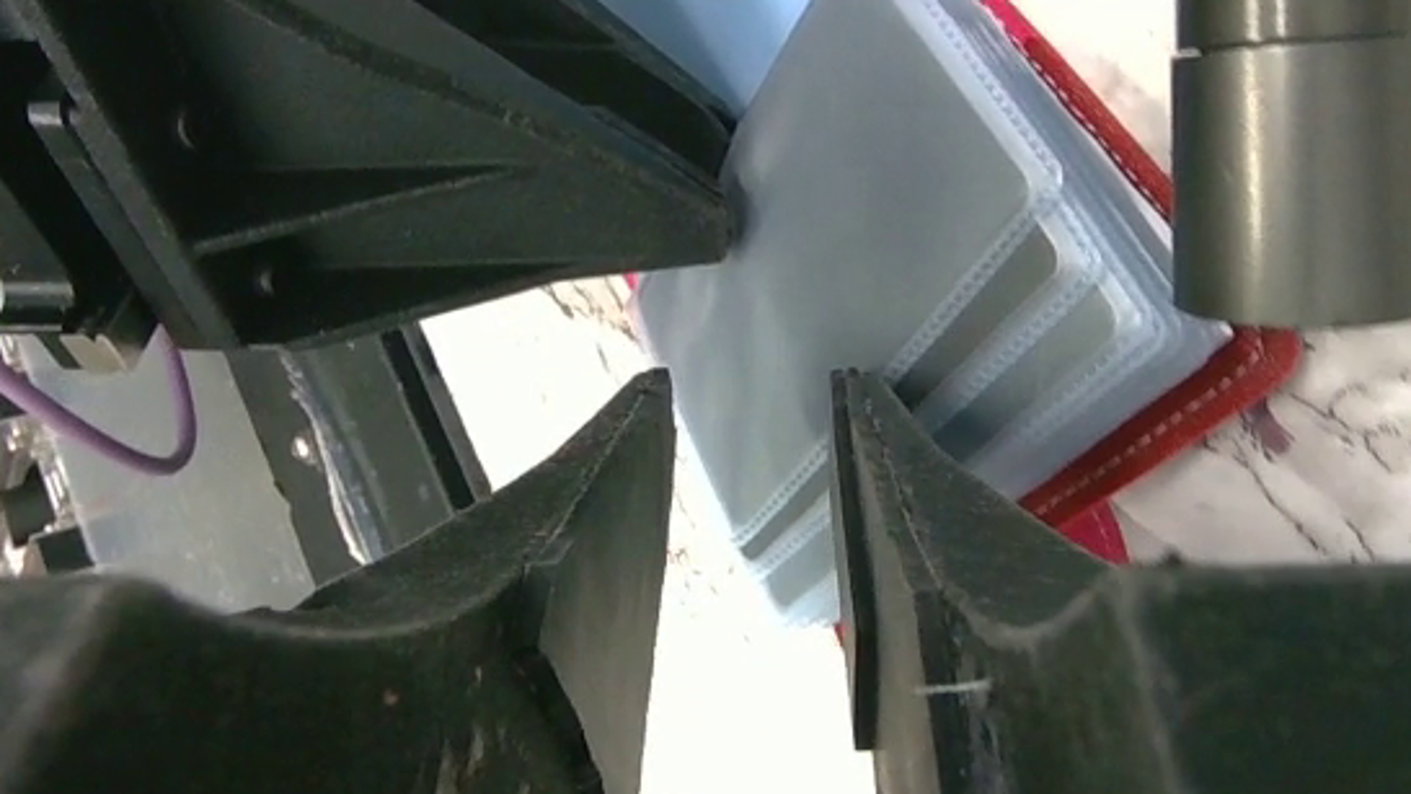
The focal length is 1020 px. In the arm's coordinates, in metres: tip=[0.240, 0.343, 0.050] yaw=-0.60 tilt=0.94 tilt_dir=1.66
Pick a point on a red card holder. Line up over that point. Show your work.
Red card holder: at (1249, 368)
Spot straight below the gripper: (828, 367)
Offset right in the picture ≈ 0.060 m
Offset up in the picture ≈ 0.007 m
Picture right, in the arm's axes = (cos(yaw), sin(yaw)) = (cos(-0.60), sin(-0.60)) = (0.825, -0.565)
Picture up, in the arm's axes = (-sin(yaw), cos(yaw)) = (0.565, 0.825)
Move = offset right × picture right + offset up × picture up = 0.060 × (0.825, -0.565) + 0.007 × (0.565, 0.825) = (0.053, -0.028) m
Goal = tip + move = (0.240, 0.343) + (0.053, -0.028) = (0.293, 0.315) m
Length of the move = √(0.053² + (-0.028)²) = 0.060 m
Lined up before the move (within 0.02 m)? 0.060 ≥ 0.02, so no
